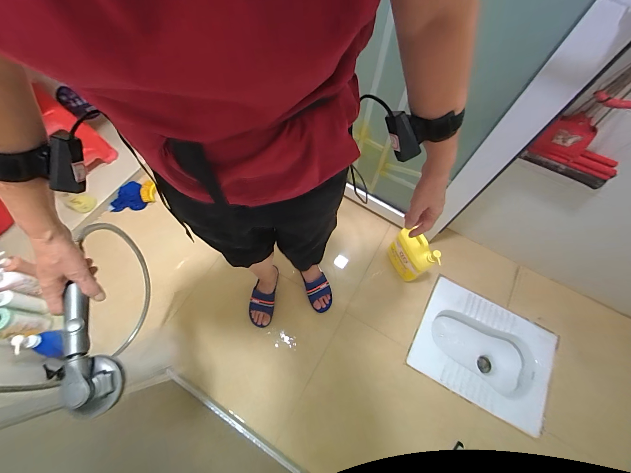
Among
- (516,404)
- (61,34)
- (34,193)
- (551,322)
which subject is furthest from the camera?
(551,322)

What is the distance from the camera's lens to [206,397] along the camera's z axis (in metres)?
0.940

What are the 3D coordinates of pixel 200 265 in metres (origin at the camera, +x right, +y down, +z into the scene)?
(-0.503, 0.127, 1.221)

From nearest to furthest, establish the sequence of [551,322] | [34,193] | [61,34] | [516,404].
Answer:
[61,34], [34,193], [516,404], [551,322]

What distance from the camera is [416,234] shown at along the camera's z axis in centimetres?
56.8

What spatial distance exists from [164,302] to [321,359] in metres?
0.689

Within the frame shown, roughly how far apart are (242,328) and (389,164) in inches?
33.31

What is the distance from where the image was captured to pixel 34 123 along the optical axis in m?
0.329

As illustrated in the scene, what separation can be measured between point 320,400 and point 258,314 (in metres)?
0.380

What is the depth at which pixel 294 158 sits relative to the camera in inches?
13.23

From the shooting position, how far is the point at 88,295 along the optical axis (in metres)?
0.448

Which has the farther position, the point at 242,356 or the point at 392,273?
the point at 392,273

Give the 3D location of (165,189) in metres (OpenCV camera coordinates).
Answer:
(-0.260, -0.080, 0.482)

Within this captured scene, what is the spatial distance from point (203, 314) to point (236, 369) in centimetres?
26.0

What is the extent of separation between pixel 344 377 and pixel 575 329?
888 millimetres

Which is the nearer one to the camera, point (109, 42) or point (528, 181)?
point (109, 42)

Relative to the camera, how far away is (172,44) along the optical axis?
17.2cm

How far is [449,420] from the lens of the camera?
0.945 meters

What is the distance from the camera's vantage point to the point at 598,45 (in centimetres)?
48.0

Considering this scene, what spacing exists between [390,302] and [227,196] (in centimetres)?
94.2

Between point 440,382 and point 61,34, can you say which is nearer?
point 61,34

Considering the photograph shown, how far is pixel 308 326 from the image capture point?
110.4 centimetres

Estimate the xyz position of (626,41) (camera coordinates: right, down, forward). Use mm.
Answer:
(504, -316, 452)
